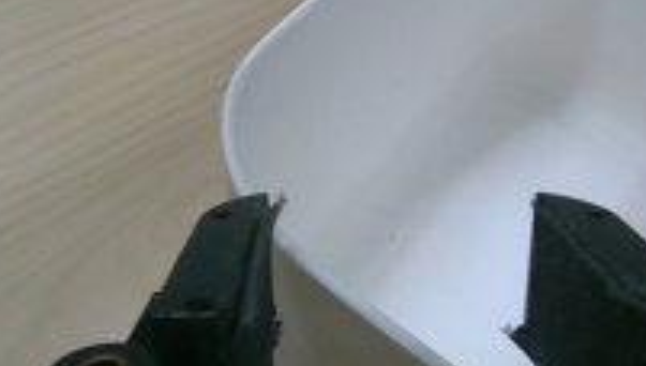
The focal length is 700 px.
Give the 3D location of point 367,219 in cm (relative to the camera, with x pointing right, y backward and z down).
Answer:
(1.8, -27.8, 1.5)

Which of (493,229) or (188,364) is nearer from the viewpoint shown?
(188,364)

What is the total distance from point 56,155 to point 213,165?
0.06 m

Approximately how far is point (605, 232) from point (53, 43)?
0.975ft

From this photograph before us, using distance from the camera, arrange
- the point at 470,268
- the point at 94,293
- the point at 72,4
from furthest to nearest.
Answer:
the point at 72,4, the point at 470,268, the point at 94,293

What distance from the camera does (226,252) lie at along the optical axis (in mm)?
87

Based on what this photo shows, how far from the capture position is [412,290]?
0.27m

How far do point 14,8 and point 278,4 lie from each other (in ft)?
0.42

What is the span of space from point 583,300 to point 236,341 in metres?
0.04

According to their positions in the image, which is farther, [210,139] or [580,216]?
[210,139]

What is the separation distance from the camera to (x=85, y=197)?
11.05 inches

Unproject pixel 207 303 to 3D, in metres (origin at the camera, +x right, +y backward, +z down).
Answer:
(-0.012, -0.076, 0.013)

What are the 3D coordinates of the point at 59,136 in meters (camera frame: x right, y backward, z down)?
(-0.110, -0.296, -0.019)

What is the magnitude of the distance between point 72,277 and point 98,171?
4.9cm

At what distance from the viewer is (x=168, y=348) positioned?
7.3cm

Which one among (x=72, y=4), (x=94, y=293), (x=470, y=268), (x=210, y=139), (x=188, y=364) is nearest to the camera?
(x=188, y=364)

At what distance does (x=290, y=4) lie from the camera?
374mm

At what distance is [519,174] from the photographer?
315mm

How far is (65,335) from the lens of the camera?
0.25 m

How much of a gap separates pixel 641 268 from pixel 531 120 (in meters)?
0.27

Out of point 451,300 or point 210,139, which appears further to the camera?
point 210,139

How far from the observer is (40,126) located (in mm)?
297

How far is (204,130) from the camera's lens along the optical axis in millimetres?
313
